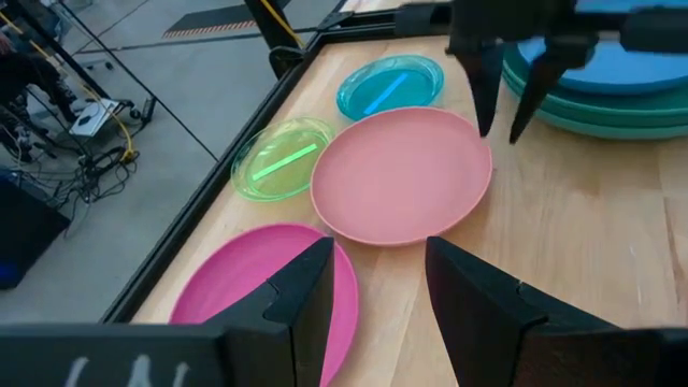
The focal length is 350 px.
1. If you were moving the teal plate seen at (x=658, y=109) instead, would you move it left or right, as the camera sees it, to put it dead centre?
left
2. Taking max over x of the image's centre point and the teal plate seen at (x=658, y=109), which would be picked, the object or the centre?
the object
